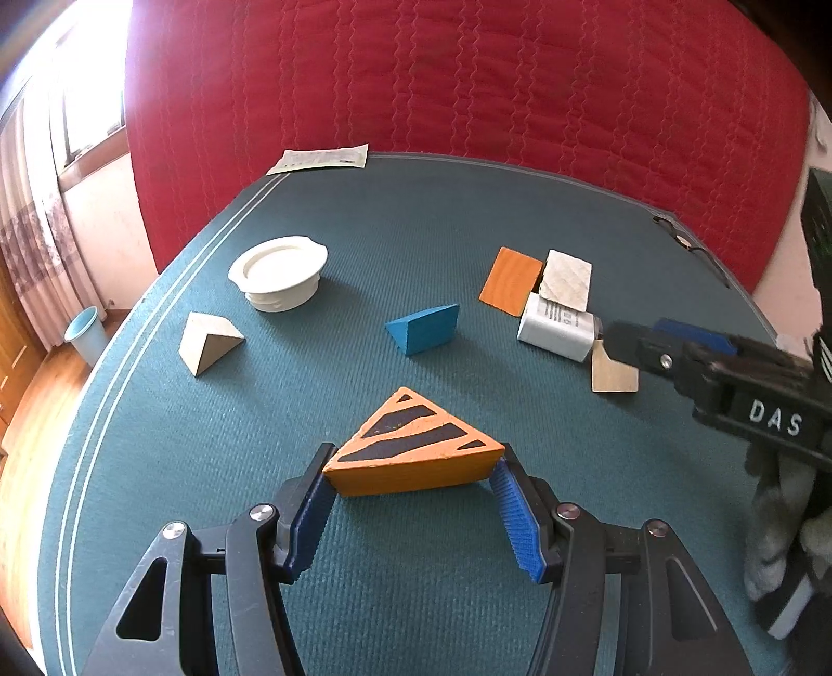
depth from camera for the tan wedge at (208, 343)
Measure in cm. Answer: 14.6cm
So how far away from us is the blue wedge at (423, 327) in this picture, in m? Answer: 0.157m
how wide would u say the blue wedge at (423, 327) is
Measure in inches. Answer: 1.4in
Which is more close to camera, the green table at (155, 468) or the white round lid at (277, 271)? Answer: the green table
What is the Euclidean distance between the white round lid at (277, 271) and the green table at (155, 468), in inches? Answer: 5.3in
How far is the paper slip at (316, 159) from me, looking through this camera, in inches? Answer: 15.3in
